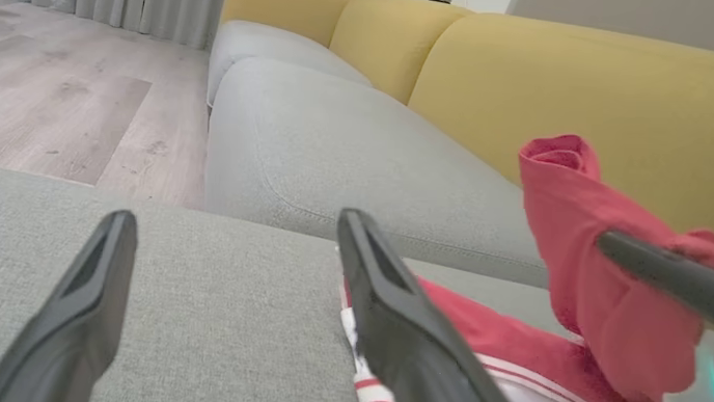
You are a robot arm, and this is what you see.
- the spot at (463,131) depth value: 139.2 centimeters
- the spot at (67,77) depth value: 181.0 centimeters
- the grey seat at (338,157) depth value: 76.1 centimeters
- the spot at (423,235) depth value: 67.4 centimeters
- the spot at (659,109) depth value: 89.6 centimeters
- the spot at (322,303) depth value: 35.0 centimeters
